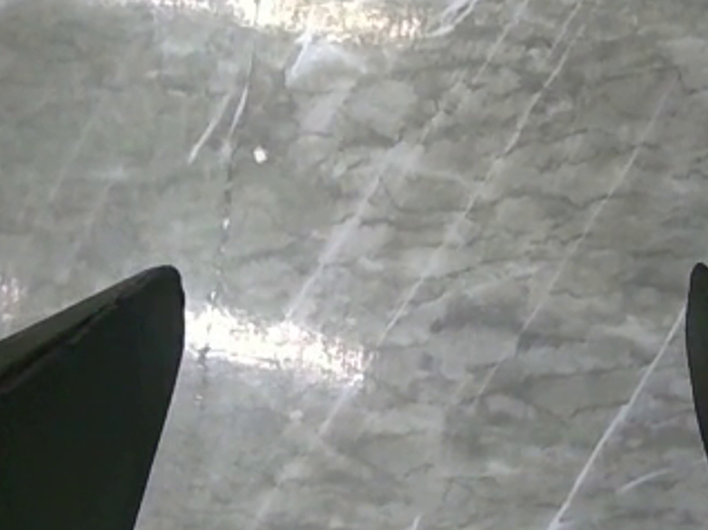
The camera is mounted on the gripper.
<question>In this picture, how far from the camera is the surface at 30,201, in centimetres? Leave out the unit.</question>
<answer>30</answer>
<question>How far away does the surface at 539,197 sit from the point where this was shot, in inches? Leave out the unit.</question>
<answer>10</answer>
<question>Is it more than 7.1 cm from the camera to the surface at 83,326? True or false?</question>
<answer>True</answer>
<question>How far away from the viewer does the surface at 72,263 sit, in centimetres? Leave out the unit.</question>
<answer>30</answer>
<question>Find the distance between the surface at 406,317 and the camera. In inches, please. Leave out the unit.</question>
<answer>11</answer>
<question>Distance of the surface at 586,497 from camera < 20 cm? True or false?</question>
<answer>False</answer>
